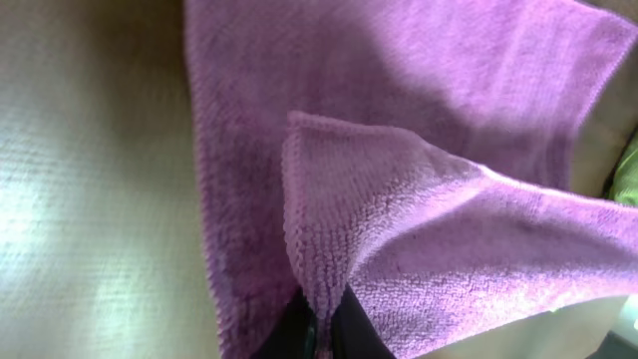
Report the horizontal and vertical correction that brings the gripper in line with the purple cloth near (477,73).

90 mm to the right, 46 mm up.

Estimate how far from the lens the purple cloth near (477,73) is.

184 mm.

